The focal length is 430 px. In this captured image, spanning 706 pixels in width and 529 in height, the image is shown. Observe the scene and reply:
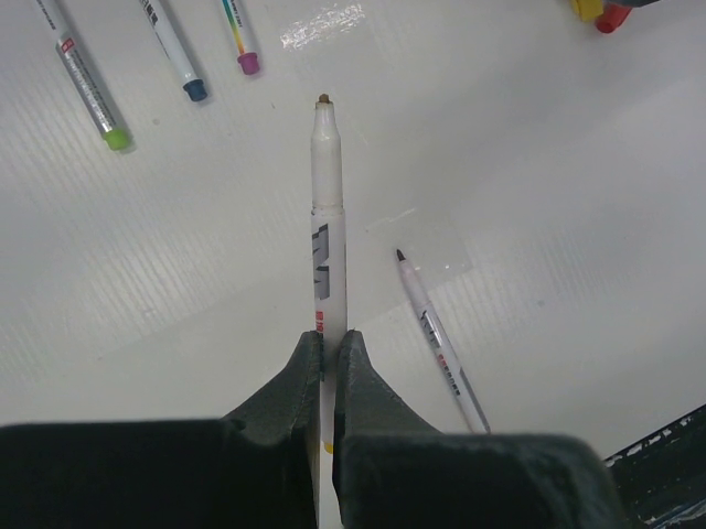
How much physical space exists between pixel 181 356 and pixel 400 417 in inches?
7.59

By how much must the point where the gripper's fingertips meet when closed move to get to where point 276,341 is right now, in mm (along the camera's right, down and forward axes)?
(-39, 17, 98)

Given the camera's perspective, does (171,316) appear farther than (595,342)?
No

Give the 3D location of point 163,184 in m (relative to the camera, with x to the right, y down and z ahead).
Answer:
(-0.103, -0.044, 0.225)

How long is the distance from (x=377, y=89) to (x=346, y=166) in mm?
46

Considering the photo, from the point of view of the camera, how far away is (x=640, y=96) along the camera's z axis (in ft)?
0.858

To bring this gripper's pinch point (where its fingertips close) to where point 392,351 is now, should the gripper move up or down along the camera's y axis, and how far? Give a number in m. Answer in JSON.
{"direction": "down", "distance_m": 0.025}

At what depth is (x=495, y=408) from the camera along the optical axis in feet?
0.898

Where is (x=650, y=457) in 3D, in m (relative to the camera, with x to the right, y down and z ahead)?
(0.205, 0.133, 0.298)

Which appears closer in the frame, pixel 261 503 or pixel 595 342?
pixel 261 503

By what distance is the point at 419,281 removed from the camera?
254 mm

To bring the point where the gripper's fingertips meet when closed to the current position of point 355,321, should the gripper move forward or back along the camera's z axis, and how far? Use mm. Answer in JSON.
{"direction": "forward", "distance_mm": 104}

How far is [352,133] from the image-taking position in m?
0.237

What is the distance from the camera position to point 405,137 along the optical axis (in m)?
0.242

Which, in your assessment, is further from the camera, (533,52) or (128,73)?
(533,52)

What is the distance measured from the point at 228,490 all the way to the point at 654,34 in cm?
33.4

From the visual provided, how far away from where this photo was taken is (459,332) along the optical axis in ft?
0.862

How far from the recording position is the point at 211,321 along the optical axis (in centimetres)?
23.9

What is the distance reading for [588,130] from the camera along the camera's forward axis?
259 millimetres

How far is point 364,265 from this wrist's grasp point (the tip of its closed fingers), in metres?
0.104

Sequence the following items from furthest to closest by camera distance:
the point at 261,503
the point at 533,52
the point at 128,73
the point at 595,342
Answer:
1. the point at 595,342
2. the point at 533,52
3. the point at 128,73
4. the point at 261,503

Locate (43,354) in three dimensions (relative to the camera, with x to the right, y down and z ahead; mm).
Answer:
(-169, 46, 227)

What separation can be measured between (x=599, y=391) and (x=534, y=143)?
0.170 m

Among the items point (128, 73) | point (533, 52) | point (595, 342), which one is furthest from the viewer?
point (595, 342)

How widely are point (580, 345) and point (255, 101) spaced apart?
0.249 meters

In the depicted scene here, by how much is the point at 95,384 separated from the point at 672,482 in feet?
1.266

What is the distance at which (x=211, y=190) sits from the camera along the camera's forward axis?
0.753 ft
